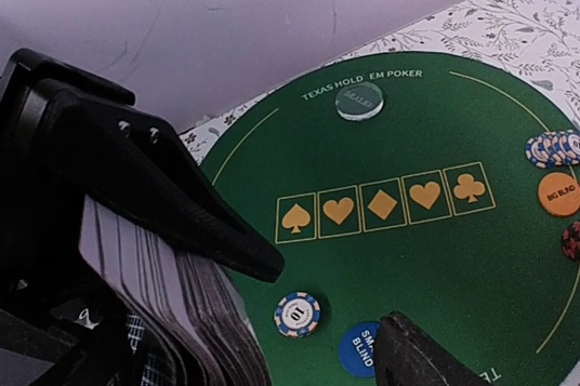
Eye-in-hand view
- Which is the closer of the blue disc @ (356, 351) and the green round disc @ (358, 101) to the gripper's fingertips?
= blue disc
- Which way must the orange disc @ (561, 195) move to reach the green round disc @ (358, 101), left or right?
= left
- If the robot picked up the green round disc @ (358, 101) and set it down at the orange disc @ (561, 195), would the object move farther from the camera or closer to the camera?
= closer
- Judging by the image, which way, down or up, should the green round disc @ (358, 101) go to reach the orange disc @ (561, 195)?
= down
